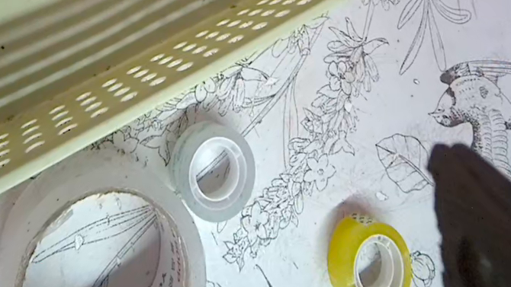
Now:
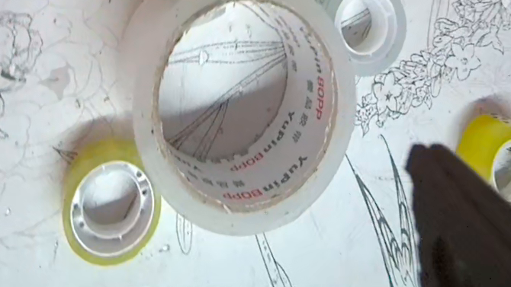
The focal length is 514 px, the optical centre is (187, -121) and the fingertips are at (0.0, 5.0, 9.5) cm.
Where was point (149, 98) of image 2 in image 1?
out of view
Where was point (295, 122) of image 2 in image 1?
[166, 285]
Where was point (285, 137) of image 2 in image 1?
out of view
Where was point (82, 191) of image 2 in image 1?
out of view
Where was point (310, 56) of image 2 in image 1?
[166, 222]
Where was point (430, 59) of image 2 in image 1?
[290, 180]
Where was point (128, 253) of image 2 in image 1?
out of view
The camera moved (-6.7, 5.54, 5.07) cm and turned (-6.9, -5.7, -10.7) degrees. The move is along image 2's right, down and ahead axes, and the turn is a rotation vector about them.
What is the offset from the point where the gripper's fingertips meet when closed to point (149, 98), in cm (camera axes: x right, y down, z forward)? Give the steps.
In image 1: out of view, so can't triangulate
Depth by eye ≈ 19.7 cm
Right of the camera ≈ -1.4 cm
Down from the camera ≈ 7.9 cm
From the fingertips = (right, down, depth) − fingertips = (-1.4, 7.9, 19.7) − (0.0, 5.0, 9.5) = (-1.4, 2.9, 10.2) cm
Between the fingers? no
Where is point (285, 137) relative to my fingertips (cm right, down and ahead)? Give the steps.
In image 1: out of view, so can't triangulate
Depth by eye ≈ 24.0 cm
Right of the camera ≈ 4.6 cm
Down from the camera ≈ 11.3 cm
From the fingertips = (right, down, depth) − fingertips = (4.6, 11.3, 24.0) − (0.0, 5.0, 9.5) = (4.6, 6.3, 14.5) cm
Between the fingers? no
